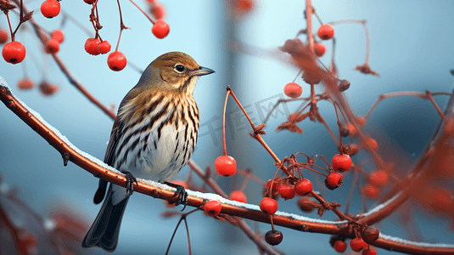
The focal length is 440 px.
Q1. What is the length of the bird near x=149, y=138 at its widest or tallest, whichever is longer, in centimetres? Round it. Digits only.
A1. 19

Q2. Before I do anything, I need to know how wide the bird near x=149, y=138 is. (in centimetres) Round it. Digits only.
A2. 7

